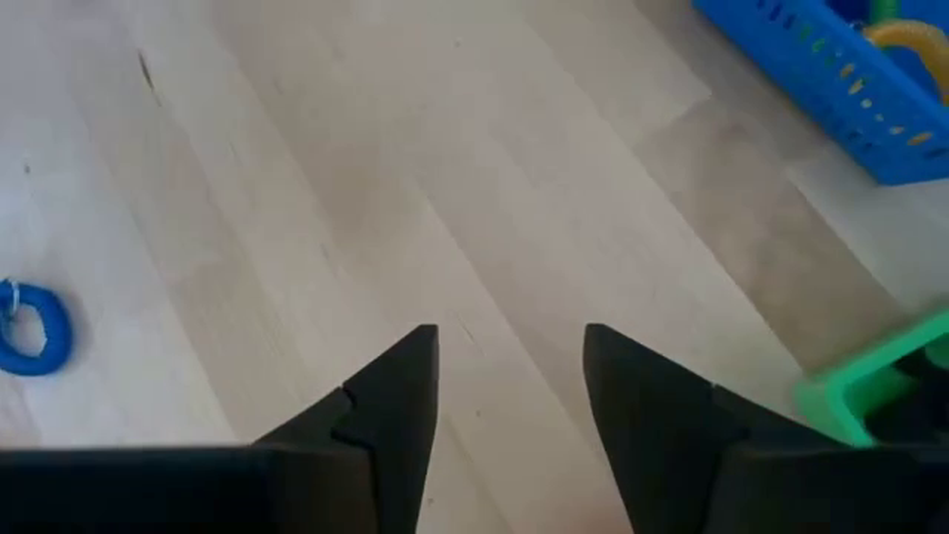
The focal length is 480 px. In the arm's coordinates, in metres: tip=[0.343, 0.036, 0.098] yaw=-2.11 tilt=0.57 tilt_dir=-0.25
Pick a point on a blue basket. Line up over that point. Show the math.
Blue basket: at (871, 106)
Where the gripper would land: (540, 352)
Gap right in the picture ~ 0.127 m
Gap up in the picture ~ 0.091 m
Picture right, in the arm's axes = (cos(yaw), sin(yaw)) = (cos(-2.11), sin(-2.11)) = (-0.513, -0.858)
Picture up, in the arm's axes = (-sin(yaw), cos(yaw)) = (0.858, -0.513)
Move = gap right * picture right + gap up * picture up = 0.127 * (-0.513, -0.858) + 0.091 * (0.858, -0.513) = (0.013, -0.156) m
New position = tip + move = (0.343, 0.036) + (0.013, -0.156) = (0.356, -0.120) m
Length of the move = sqrt(0.013**2 + (-0.156)**2) = 0.157 m
Already lined up (within 0.02 m)? 0.157 >= 0.02, so no
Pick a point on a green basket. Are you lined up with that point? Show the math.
Green basket: at (828, 402)
Where the gripper would land: (540, 352)
Gap right in the picture ~ 0.090 m
Gap up in the picture ~ -0.015 m
Picture right, in the arm's axes = (cos(yaw), sin(yaw)) = (cos(-2.11), sin(-2.11)) = (-0.513, -0.858)
Picture up, in the arm's axes = (-sin(yaw), cos(yaw)) = (0.858, -0.513)
Move = gap right * picture right + gap up * picture up = 0.090 * (-0.513, -0.858) + (-0.015) * (0.858, -0.513) = (-0.059, -0.070) m
New position = tip + move = (0.343, 0.036) + (-0.059, -0.070) = (0.284, -0.034) m
Length of the move = sqrt((-0.059)**2 + (-0.070)**2) = 0.092 m
Lined up (within 0.02 m)? 0.092 >= 0.02, so no
